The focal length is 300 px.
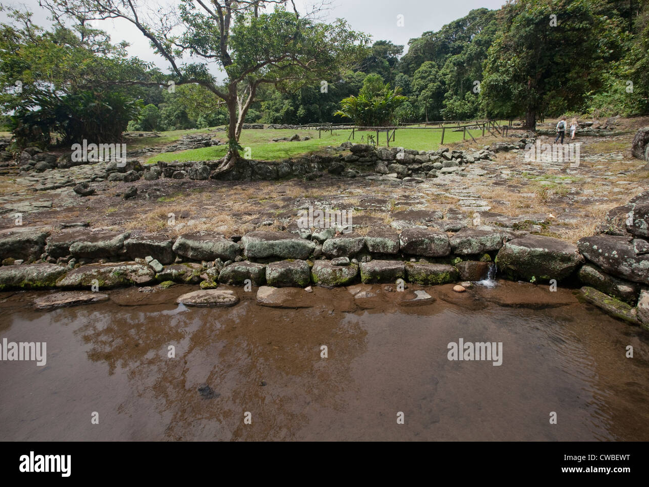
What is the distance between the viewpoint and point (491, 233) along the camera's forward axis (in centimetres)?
534

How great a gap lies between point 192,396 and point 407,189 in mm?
8145

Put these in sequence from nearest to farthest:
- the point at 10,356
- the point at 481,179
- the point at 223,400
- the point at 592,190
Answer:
1. the point at 223,400
2. the point at 10,356
3. the point at 592,190
4. the point at 481,179

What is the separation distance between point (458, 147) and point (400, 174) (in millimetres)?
5457

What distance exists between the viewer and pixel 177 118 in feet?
120

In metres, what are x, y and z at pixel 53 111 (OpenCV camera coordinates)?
(-14.89, -7.27, 16.73)

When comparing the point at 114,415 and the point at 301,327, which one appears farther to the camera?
the point at 301,327

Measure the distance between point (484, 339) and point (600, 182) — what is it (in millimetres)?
7869

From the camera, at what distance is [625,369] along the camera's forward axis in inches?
121

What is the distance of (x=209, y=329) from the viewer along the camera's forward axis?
13.3 ft

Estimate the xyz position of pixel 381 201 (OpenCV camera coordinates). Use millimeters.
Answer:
(1491, -1108, 8014)

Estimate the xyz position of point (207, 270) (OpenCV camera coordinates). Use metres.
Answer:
(-2.10, 0.48, 5.46)

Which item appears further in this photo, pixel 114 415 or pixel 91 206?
pixel 91 206

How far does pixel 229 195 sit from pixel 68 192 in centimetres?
596

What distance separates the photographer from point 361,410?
2.72 m

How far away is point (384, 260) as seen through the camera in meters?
5.39

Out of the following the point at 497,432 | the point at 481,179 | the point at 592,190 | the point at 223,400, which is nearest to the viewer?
the point at 497,432

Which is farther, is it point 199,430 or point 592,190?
point 592,190

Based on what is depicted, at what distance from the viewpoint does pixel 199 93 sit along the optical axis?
39.9ft

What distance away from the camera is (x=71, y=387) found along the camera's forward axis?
312cm

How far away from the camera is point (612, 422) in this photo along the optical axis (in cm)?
250

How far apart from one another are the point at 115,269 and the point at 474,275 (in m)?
6.14

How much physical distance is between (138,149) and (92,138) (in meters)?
2.57
